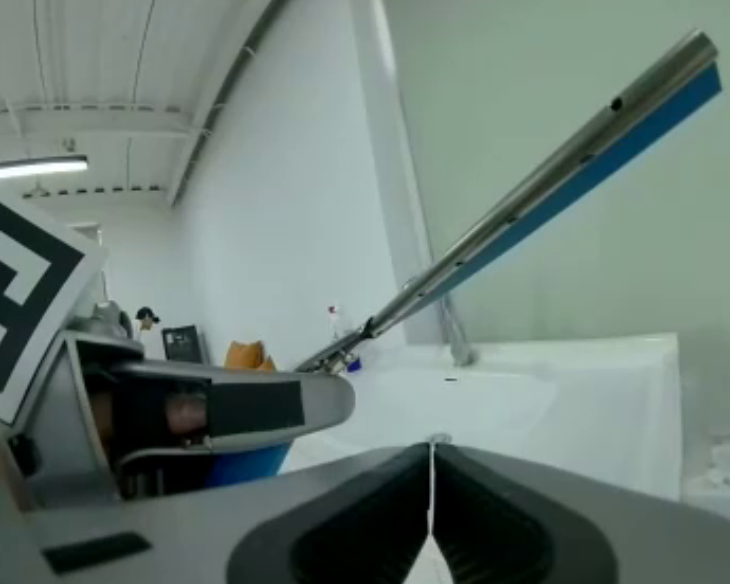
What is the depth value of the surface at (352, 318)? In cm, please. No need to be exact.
about 131 cm
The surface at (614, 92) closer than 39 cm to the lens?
no
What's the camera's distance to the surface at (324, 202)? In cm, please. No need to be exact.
about 135 cm
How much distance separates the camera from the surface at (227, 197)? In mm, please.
about 2413 mm
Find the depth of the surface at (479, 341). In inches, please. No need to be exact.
about 42 in
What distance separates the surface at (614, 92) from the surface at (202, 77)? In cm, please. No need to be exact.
about 285 cm
